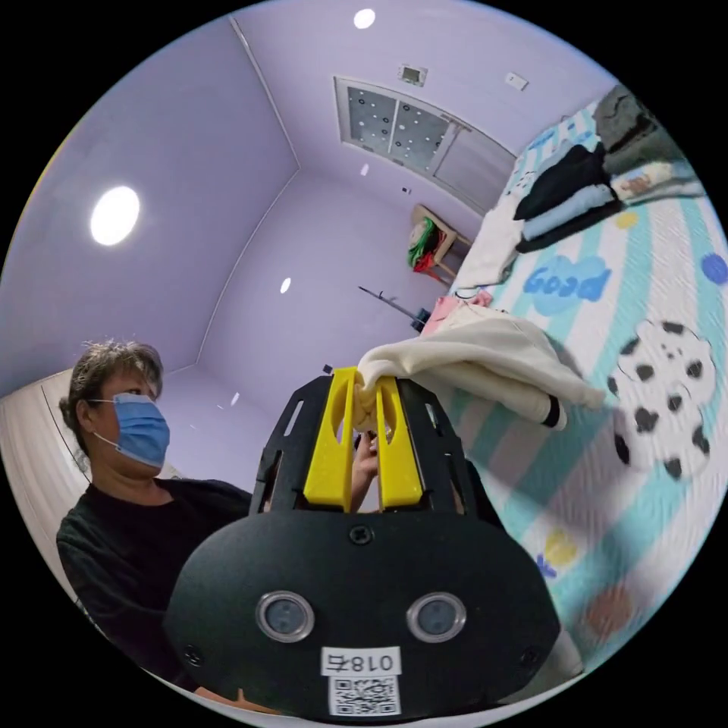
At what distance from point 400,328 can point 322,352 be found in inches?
41.78

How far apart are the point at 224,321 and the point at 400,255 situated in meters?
2.705

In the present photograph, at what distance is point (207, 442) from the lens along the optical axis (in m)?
2.043

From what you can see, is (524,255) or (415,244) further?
(415,244)

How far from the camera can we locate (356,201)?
2318 millimetres

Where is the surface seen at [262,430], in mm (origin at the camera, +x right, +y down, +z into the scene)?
(-1403, 831, 2778)

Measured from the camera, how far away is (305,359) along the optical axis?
2860 mm

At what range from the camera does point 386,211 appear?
2.318 meters

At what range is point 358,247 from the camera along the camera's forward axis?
2467mm

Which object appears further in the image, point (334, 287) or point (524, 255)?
point (334, 287)

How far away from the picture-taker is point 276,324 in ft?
9.148

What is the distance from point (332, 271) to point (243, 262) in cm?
138.2

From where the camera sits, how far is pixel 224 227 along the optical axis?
2.009m

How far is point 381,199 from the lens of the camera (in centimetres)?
226.2

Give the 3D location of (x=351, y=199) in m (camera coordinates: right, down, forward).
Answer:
(-0.144, -2.266, 2.318)

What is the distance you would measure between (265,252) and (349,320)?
1.581m

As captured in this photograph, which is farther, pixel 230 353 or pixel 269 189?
pixel 230 353

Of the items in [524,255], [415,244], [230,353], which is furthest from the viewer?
[230,353]

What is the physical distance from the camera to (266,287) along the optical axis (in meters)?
2.684

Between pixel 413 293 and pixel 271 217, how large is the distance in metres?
2.286

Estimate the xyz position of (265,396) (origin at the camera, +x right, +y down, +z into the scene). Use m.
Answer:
(-1.462, 0.388, 3.053)

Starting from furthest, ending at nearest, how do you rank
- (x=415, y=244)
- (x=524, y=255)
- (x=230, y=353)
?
1. (x=230, y=353)
2. (x=415, y=244)
3. (x=524, y=255)

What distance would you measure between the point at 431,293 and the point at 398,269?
0.508m
